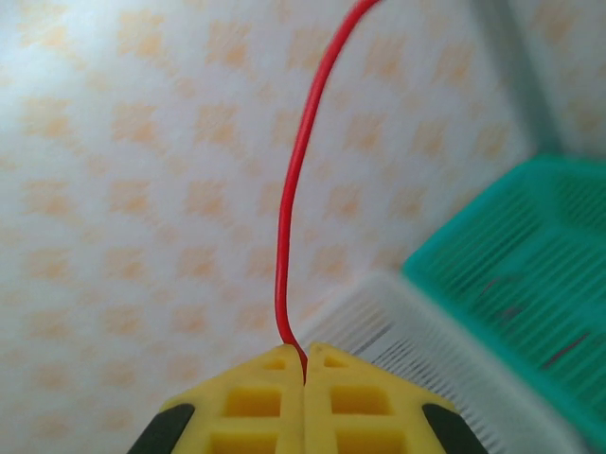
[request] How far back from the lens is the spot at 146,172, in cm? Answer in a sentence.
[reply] The camera is separated from the spot at 146,172 by 45 centimeters.
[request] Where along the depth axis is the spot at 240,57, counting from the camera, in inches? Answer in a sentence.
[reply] The distance between the lens and the spot at 240,57 is 17 inches.
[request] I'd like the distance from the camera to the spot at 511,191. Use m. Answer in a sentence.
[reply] Relative to the camera, the spot at 511,191 sits at a depth of 0.53 meters.
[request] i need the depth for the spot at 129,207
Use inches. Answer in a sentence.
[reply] Along the camera's viewing axis, the spot at 129,207 is 18 inches out.
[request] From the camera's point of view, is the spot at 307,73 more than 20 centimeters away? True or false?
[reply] true
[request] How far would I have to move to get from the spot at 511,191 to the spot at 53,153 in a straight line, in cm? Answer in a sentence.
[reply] The vector from the spot at 511,191 to the spot at 53,153 has a length of 60 centimeters.
